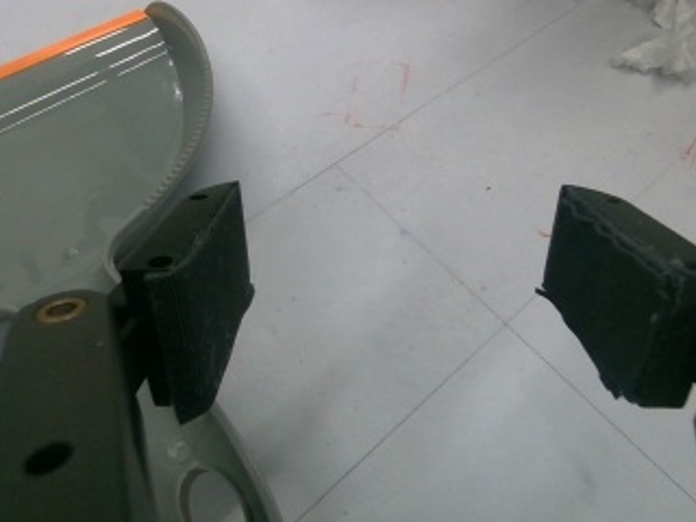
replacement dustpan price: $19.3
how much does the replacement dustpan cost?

$19.3

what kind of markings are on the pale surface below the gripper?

it has thin dark straight lines that cross each other, plus a few faint reddish marks.

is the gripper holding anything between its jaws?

no, it's empty

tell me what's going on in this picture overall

two black gripper jaws are open above a pale grey surface. on the left there's a grey-green plastic dustpan with an orange edge, and something crumpled and whitish sits in the top right corner.

Does point 255,464 fall at a range of less than 4 inches from the camera?

No

